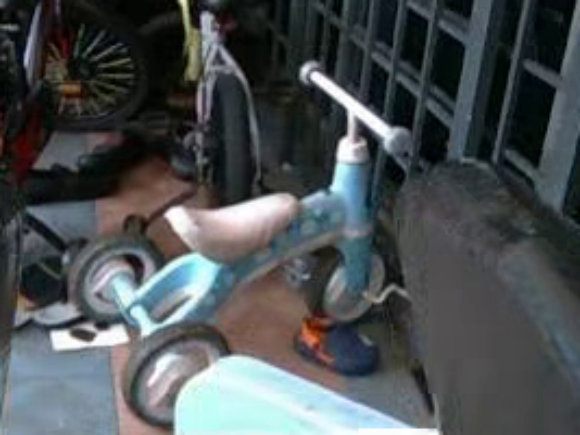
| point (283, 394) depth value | 48 centimetres |
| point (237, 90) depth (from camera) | 160 centimetres |
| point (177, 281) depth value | 144 centimetres |
